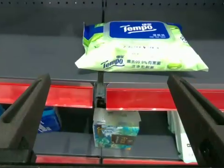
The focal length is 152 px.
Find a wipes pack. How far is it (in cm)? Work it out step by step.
Pixel: (141, 44)
Edge pixels: (84, 46), (190, 46)
Apparent size = 190 - 84 = 106 px
Actual size ≈ 17.3 cm
Depth = focal length · actual size / apparent size = 152 · 17.3 / 106 = 24.8 cm
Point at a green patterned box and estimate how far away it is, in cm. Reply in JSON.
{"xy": [116, 131], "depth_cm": 45.6}
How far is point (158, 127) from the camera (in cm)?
61.0
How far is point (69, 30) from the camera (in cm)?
36.2
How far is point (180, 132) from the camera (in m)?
0.521
